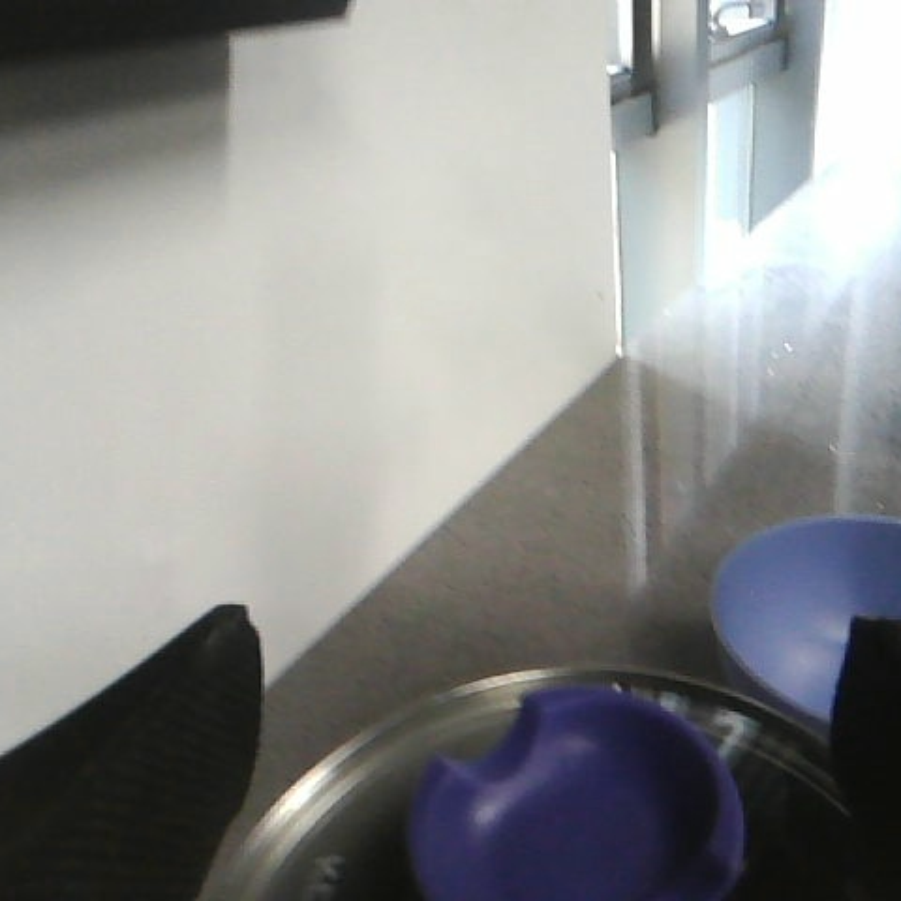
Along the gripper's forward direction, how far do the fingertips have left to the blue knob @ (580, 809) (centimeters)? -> 4.2
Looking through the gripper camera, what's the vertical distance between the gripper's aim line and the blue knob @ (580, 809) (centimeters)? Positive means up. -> -6.1
